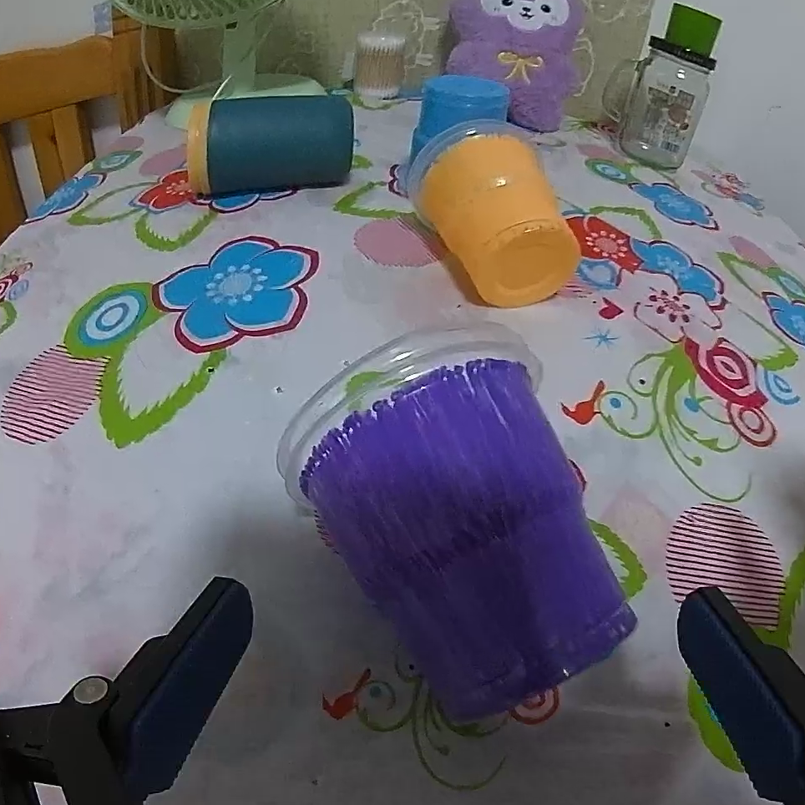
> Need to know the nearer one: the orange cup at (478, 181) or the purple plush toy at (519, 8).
The orange cup
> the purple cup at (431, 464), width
Approximately 6 cm
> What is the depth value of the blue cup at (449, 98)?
Approximately 25 cm
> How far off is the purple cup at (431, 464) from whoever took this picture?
Approximately 10 cm
